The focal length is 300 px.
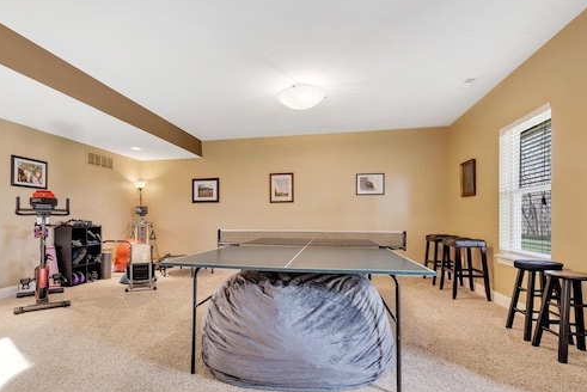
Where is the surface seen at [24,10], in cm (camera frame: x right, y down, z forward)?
(-206, -141, 220)

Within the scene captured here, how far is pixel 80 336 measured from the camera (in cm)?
239

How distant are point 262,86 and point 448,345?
10.9ft

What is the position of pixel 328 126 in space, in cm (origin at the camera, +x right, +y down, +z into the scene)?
(57, -121, 553)

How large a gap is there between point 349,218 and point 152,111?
3875 millimetres

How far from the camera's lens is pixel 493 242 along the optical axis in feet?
13.0

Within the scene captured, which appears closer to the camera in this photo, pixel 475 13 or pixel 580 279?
pixel 580 279

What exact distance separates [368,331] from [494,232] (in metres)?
2.86

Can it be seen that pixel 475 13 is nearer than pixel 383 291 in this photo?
Yes

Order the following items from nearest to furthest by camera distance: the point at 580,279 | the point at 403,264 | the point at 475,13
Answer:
the point at 403,264 < the point at 580,279 < the point at 475,13

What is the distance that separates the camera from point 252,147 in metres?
6.15

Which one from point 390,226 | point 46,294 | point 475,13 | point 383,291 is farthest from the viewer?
point 390,226

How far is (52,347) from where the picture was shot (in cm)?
215

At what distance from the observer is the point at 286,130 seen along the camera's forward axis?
5.78 metres

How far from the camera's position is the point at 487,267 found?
395cm

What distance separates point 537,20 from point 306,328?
10.1 ft

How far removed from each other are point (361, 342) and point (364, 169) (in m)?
4.30

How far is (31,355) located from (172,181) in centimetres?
461

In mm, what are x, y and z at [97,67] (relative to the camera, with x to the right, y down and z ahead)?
(-2120, -1369, 3126)

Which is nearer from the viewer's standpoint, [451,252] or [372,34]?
[372,34]

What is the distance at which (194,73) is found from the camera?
11.0ft

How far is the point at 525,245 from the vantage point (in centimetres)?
353

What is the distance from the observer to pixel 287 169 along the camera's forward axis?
6.01 metres
